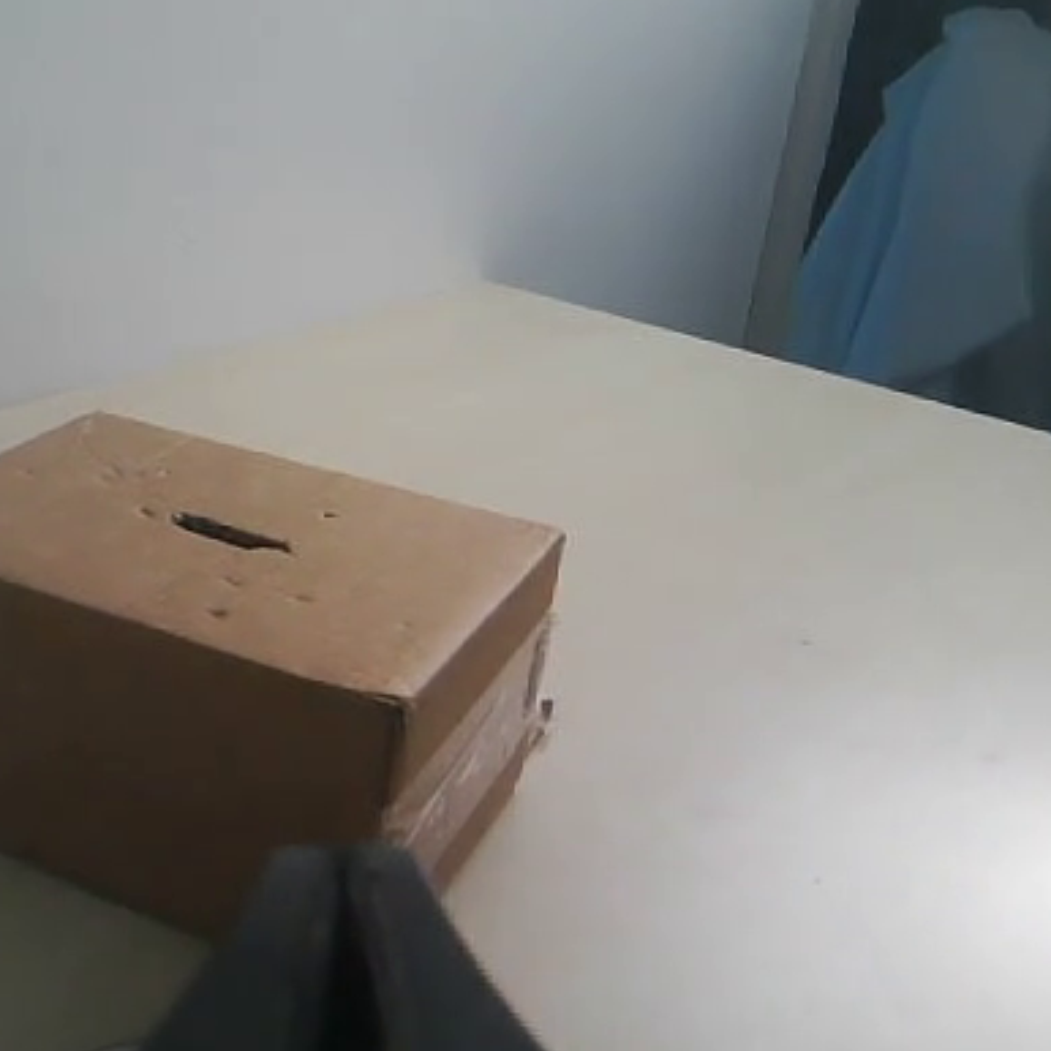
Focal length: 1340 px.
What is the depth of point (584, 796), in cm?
48.9
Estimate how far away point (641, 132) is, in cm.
120.8
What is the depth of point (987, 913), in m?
0.446
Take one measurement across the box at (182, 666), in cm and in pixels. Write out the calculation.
Physical size ≈ 16.2 cm
Endpoints: (122, 902), (238, 451)
Size in the image = √((238 - 122)² + (902 - 451)²) = 466 px
